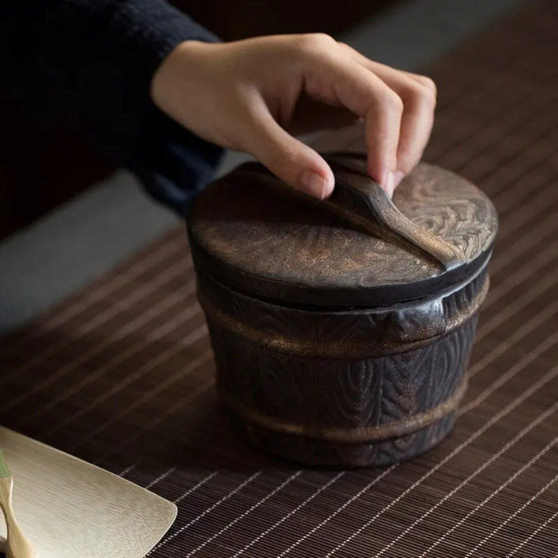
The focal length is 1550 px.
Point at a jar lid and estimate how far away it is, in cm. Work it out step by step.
Location: (340, 236)
Edge pixels: (190, 236), (495, 234)
Apparent size = sqrt((495 - 190)^2 + (236 - 234)^2) = 305 px
Actual size: about 12.8 cm
Distance from the camera = focal length * actual size / apparent size = 1550 * 12.8 / 305 = 65.0 cm
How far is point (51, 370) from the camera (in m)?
0.765
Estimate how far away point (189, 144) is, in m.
0.806
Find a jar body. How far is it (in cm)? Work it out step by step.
Location: (343, 372)
Edge pixels: (217, 372), (464, 374)
Apparent size = sqrt((464 - 217)^2 + (374 - 372)^2) = 247 px
Actual size: about 10.5 cm
Distance from the camera = focal length * actual size / apparent size = 1550 * 10.5 / 247 = 65.9 cm
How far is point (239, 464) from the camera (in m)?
0.699
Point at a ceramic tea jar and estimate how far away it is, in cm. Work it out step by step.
Location: (342, 308)
Edge pixels: (330, 157), (365, 465)
Apparent size = sqrt((365 - 330)^2 + (465 - 157)^2) = 310 px
Actual size: about 13.1 cm
Distance from the camera = focal length * actual size / apparent size = 1550 * 13.1 / 310 = 65.5 cm
